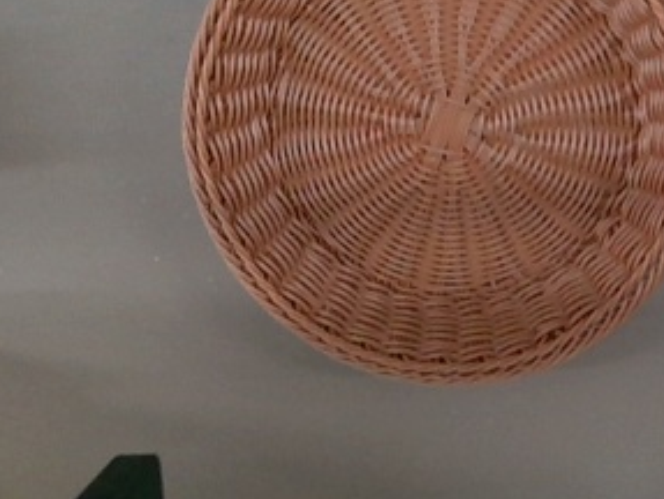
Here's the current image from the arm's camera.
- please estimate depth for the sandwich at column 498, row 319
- not in frame
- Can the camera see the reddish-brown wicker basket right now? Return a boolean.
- true
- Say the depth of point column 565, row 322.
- approx. 512 millimetres
